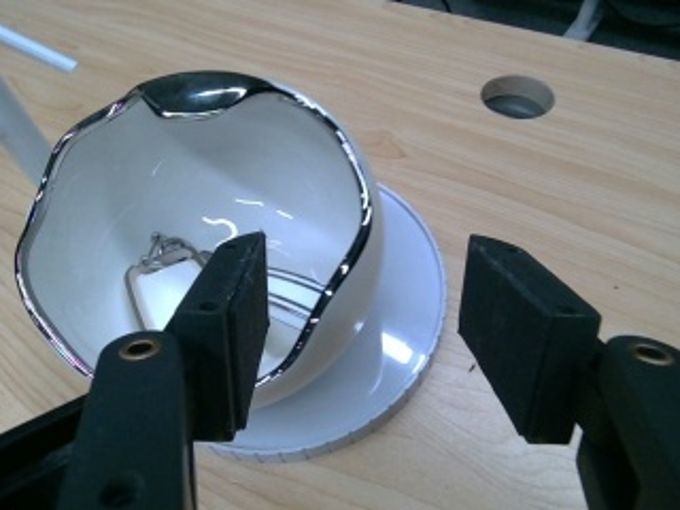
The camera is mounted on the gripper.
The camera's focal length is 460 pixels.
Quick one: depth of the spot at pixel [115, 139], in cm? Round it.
19cm
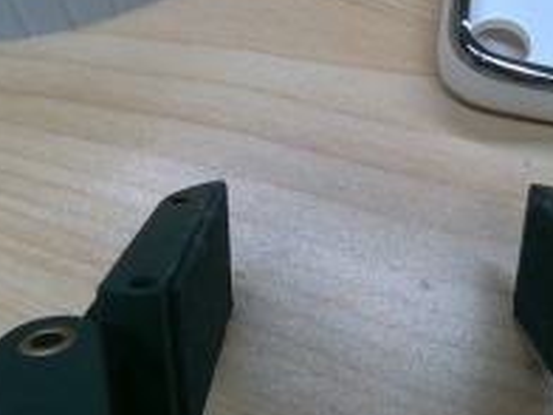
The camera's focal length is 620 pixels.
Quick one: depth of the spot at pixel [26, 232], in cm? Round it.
12cm
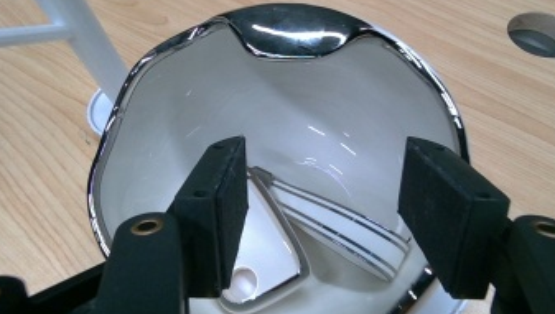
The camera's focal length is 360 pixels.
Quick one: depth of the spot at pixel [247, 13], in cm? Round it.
12cm
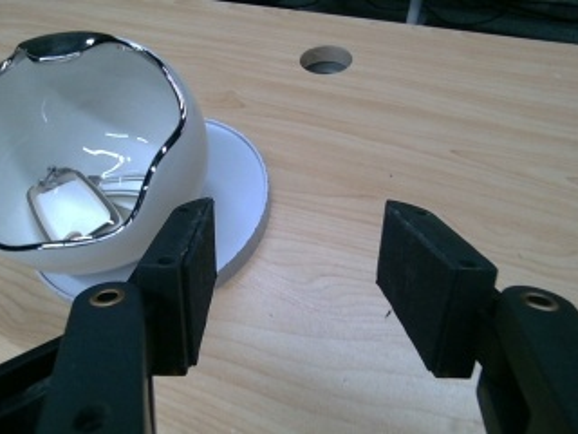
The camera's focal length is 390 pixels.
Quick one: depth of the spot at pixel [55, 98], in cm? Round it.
23cm
